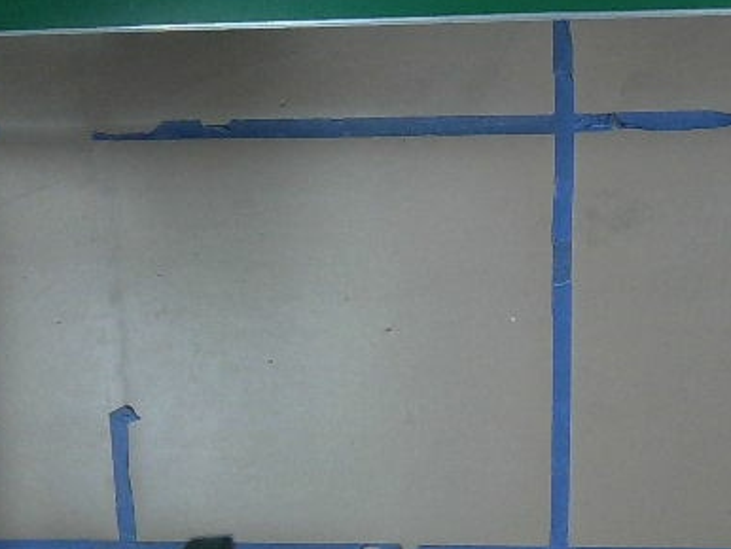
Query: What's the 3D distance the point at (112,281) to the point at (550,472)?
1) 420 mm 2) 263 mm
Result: 2
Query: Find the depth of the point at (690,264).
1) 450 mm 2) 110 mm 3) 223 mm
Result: 1
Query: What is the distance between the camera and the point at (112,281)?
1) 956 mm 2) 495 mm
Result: 2
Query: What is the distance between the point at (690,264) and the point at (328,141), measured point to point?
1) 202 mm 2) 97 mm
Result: 1
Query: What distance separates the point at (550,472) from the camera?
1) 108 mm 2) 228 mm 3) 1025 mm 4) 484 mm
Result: 4
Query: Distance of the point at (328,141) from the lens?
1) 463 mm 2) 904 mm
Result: 1
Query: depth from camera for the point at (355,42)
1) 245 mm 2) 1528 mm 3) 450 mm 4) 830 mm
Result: 3
